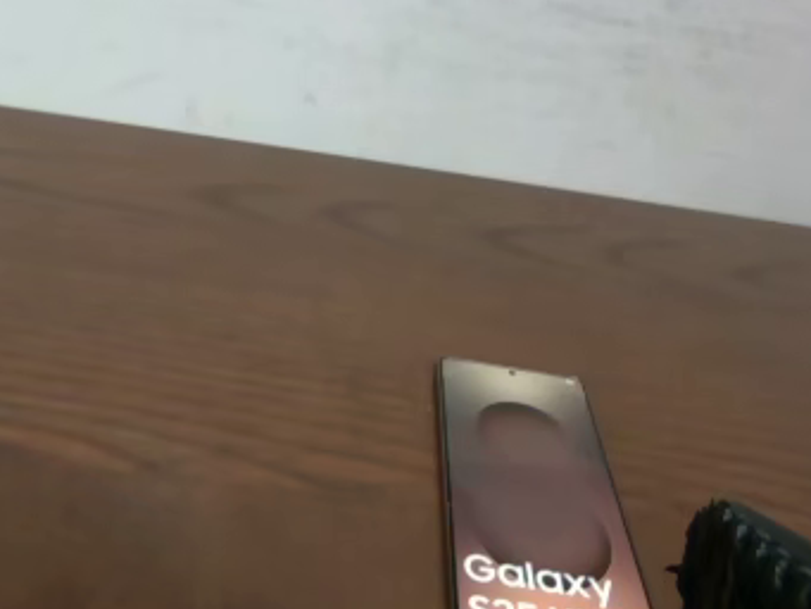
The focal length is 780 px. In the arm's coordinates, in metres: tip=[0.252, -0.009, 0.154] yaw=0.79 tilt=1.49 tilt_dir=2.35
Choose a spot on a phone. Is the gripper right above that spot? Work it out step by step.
Phone: at (543, 512)
Going straight down, the gripper lands: below the image
Gap right in the image ≈ 0.121 m
Gap up in the image ≈ 0.162 m
Image right, in the arm's axes = (cos(yaw), sin(yaw)) = (cos(0.79), sin(0.79)) = (0.704, 0.710)
Image up, in the arm's axes = (-sin(yaw), cos(yaw)) = (-0.710, 0.704)
Move = gap right * image right + gap up * image up = 0.121 * (0.704, 0.710) + 0.162 * (-0.710, 0.704) = (-0.030, 0.200) m
Goal = tip + move = (0.252, -0.009) + (-0.030, 0.200) = (0.222, 0.191) m
Distance to move = sqrt((-0.030)^2 + 0.200^2) = 0.202 m
Lined up (within 0.02 m)? 0.202 >= 0.02, so no
